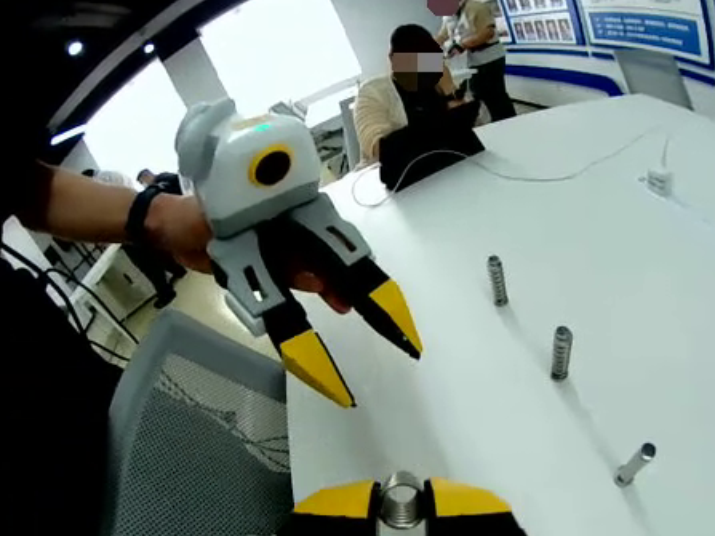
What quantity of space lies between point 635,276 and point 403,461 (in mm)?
306

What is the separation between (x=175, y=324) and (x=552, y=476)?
14.74 inches

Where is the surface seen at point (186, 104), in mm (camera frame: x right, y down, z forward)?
(-2288, -2214, 3662)

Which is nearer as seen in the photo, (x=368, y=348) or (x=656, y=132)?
(x=368, y=348)

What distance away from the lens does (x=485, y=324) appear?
31.3 cm

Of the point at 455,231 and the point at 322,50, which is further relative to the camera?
the point at 322,50

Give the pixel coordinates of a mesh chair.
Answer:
(189,455)

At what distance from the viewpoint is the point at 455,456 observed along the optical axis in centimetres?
22.3

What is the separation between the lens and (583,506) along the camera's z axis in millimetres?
147

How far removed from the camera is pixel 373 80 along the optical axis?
44.31 inches

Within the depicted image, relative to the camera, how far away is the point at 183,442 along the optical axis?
0.26 meters

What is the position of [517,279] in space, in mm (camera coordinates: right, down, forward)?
(175, 8, 341)

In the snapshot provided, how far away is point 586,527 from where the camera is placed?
13.4 centimetres

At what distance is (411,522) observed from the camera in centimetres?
8.4

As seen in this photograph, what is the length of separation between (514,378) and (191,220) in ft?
0.96

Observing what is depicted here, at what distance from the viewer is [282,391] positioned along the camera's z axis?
1.246 feet

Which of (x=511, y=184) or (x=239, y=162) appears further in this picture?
(x=511, y=184)

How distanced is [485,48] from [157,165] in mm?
4021
